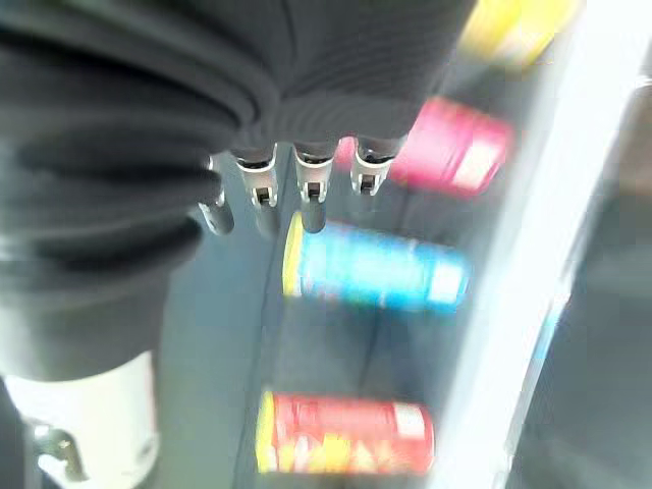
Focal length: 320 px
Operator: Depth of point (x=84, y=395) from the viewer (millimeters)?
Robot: I'd say 64 millimeters.
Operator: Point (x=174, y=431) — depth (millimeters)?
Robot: Its depth is about 529 millimeters.
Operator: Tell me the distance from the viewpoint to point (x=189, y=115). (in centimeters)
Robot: 5.0 centimeters or so.
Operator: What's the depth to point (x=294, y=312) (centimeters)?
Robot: About 52.5 centimeters.
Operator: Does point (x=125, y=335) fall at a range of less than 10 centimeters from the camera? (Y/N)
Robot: Y
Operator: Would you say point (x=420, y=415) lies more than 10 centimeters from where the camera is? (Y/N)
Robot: Y
